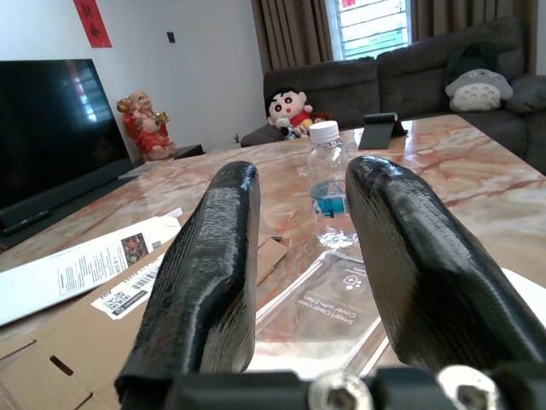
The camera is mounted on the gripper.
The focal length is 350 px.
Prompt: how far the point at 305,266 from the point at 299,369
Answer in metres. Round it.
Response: About 0.13m.

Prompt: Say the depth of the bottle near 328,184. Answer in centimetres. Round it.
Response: About 35cm.

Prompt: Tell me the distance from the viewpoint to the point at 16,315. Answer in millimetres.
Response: About 387mm.

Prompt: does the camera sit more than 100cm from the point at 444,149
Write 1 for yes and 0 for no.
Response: 0

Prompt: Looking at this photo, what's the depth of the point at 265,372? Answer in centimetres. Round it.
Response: About 5cm.

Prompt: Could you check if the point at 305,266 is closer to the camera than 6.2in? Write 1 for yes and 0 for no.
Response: 0

